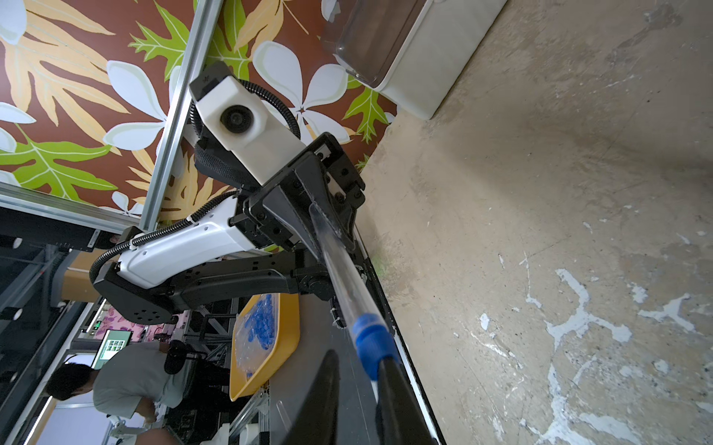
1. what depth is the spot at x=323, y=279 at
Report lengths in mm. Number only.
437
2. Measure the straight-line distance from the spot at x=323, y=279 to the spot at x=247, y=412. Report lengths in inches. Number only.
24.8
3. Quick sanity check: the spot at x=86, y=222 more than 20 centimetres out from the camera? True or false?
true
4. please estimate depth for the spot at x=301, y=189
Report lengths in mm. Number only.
206
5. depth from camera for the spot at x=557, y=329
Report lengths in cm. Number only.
24.7
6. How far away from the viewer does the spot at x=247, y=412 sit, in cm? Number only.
77.0
